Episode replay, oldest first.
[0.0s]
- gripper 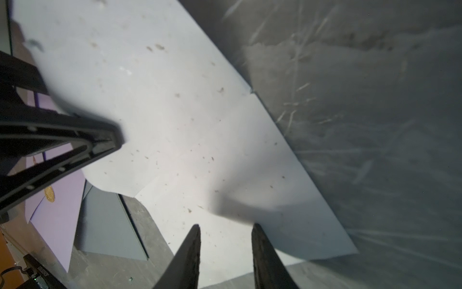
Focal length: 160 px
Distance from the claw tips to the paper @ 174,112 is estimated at 7.1 cm.
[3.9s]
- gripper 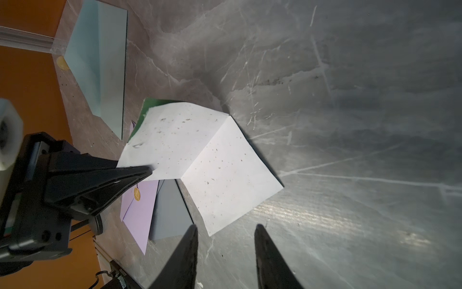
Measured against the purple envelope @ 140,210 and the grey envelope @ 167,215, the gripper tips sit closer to the grey envelope.
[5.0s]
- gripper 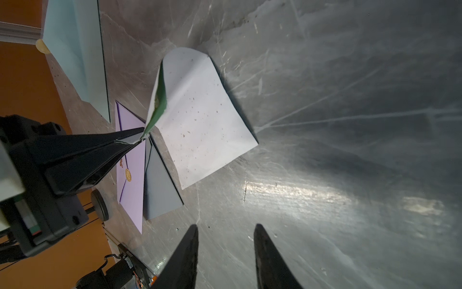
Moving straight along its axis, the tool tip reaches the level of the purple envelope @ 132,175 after 17.6 cm.
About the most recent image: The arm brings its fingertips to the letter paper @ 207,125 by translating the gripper 2.0 cm left, 2.7 cm up and 9.2 cm forward.
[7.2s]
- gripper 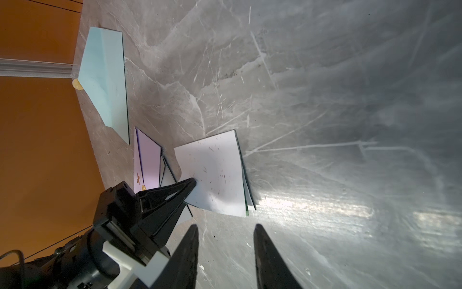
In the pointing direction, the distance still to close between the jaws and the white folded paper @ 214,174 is 10.6 cm.
